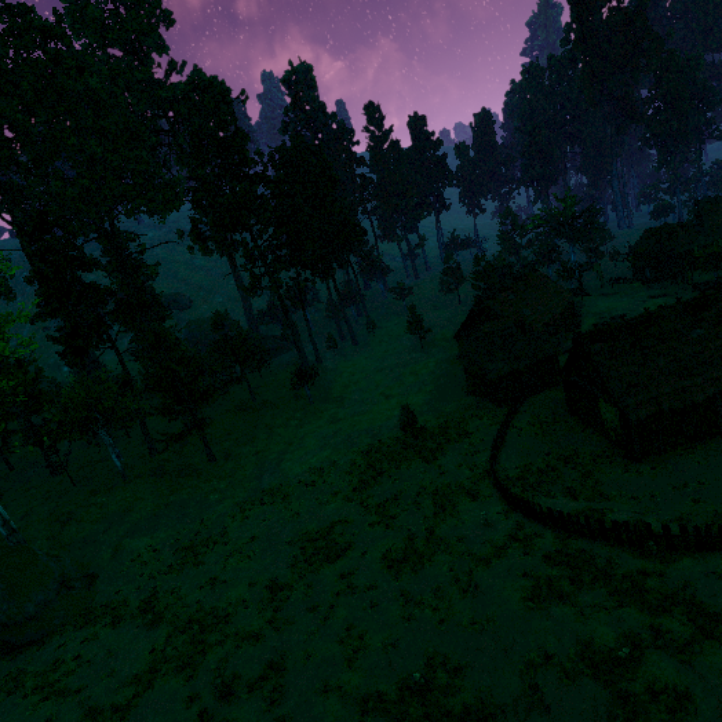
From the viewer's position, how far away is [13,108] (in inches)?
1829

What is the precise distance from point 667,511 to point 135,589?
32444mm

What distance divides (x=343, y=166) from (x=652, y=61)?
5827 centimetres

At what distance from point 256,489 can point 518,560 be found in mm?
23414

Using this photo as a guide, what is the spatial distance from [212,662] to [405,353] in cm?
4301

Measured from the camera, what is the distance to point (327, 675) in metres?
19.5

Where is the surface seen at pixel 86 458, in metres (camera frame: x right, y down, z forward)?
(-30.52, 10.76, 50.64)

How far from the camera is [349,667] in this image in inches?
767

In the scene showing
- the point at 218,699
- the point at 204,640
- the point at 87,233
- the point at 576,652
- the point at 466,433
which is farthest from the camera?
the point at 87,233

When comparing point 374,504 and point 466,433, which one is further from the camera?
point 466,433

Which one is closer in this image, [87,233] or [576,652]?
[576,652]

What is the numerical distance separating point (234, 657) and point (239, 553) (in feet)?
28.6

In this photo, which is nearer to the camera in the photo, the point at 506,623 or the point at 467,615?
the point at 506,623

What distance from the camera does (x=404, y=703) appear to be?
17.4 meters

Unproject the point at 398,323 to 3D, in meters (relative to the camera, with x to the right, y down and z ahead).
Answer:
(6.35, -6.28, 72.19)

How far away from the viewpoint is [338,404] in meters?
49.9

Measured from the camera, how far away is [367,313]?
74.5 m

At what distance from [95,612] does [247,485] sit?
1311 centimetres

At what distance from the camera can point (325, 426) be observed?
4558 cm

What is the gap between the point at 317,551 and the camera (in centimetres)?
2797

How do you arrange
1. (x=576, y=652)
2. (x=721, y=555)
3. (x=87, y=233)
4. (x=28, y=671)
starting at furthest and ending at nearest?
(x=87, y=233), (x=28, y=671), (x=721, y=555), (x=576, y=652)

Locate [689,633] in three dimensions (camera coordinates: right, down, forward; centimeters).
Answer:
(1097, 905, 1471)

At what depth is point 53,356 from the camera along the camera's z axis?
254ft
